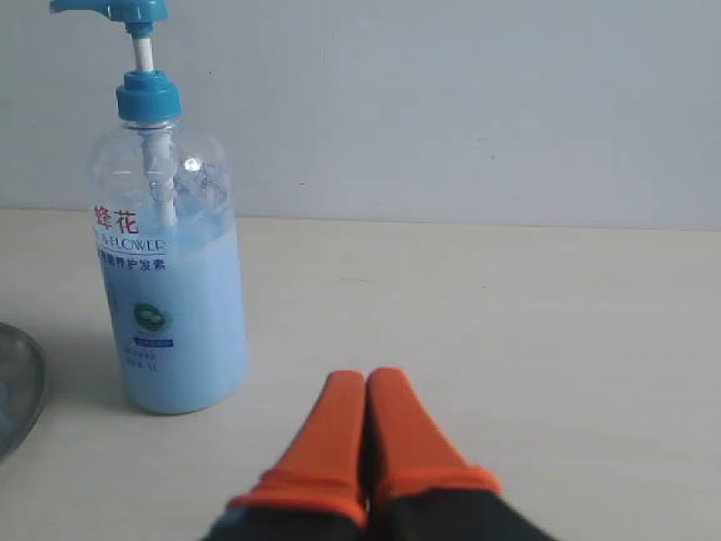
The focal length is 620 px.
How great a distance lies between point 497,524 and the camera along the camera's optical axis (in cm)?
7.0

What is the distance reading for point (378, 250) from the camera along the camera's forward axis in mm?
640

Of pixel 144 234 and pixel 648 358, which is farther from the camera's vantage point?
pixel 648 358

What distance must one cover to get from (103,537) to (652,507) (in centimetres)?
30.5

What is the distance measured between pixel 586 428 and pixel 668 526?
0.078 m

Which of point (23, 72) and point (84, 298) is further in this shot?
point (23, 72)

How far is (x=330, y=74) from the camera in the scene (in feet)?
2.053

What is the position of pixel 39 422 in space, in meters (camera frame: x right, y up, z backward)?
(-0.214, -0.101, -0.419)

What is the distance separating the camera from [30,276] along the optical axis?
0.590 meters

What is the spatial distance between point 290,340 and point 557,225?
1.152 ft

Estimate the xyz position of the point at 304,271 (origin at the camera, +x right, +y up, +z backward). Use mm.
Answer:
(-55, -1, -600)

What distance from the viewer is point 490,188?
675 millimetres

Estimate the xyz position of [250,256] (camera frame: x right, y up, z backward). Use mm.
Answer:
(-112, 14, -628)

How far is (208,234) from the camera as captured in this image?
14.90 inches

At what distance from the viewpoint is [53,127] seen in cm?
68.1

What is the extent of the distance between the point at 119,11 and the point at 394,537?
1.107 ft

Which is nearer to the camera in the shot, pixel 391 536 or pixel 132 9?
pixel 391 536

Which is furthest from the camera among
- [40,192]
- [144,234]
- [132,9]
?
[40,192]

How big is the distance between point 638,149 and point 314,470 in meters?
0.646

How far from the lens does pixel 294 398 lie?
1.440 feet

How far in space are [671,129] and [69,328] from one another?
59.5 centimetres

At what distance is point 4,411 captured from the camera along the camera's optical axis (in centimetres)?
42.8

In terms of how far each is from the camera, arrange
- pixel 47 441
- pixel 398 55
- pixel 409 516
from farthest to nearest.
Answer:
pixel 398 55, pixel 47 441, pixel 409 516
